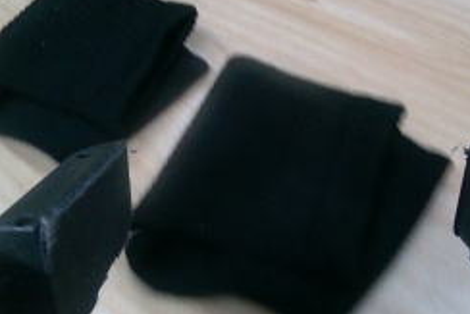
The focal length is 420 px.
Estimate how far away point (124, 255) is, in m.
0.163
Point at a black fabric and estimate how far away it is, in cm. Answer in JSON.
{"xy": [85, 64], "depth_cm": 19.3}
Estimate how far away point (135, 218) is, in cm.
15.8
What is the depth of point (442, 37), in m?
0.214
